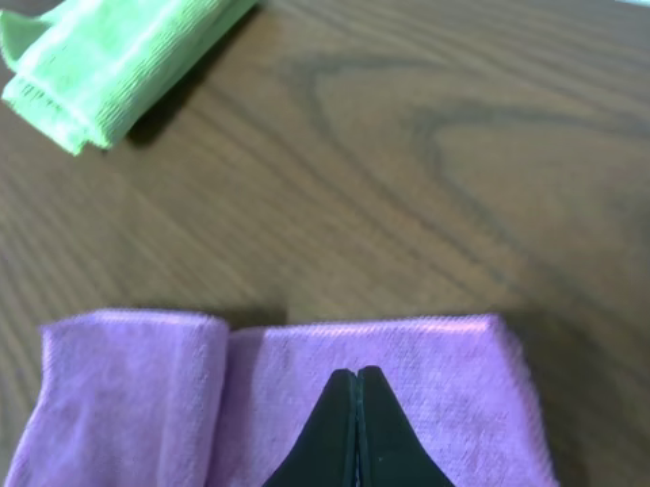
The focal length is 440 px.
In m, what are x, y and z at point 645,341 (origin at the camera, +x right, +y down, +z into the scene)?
(0.110, 0.034, 0.144)

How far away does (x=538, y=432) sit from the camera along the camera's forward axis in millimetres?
143

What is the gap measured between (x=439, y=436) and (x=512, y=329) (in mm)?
48

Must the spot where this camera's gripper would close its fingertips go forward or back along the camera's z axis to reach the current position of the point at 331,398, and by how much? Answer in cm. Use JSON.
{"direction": "back", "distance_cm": 1.7}

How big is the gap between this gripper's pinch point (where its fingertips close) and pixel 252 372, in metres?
0.105

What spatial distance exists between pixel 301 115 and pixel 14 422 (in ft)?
0.725

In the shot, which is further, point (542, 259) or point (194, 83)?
point (194, 83)

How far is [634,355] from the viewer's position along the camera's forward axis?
144 millimetres

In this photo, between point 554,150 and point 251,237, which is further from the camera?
point 251,237

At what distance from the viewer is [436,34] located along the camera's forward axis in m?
0.231

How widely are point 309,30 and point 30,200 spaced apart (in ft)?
0.716

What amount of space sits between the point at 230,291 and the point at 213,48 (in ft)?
0.581

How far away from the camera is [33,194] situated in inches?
12.13

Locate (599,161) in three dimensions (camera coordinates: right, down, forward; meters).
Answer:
(0.113, -0.034, 0.173)

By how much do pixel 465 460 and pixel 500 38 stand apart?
0.638 feet

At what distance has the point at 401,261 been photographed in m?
0.189

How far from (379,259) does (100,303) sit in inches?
6.18

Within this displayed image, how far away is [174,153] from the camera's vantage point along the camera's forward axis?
0.890 ft

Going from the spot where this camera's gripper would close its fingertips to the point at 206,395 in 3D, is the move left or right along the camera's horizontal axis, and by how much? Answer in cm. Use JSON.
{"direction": "left", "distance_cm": 5.3}

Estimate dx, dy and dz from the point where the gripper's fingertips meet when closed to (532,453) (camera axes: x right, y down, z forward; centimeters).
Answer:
(6.3, 3.5, 4.6)

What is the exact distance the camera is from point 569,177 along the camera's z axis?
17.5 centimetres

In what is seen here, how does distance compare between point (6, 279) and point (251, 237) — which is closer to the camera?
point (251, 237)

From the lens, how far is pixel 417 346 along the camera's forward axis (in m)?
0.168

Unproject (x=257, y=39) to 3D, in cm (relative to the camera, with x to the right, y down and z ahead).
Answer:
(-4.3, -13.1, 28.4)

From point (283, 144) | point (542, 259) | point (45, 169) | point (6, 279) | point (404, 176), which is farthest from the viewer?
point (45, 169)

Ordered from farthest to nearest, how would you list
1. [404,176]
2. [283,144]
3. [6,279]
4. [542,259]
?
[6,279] > [283,144] > [404,176] > [542,259]

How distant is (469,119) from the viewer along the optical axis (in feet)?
0.668
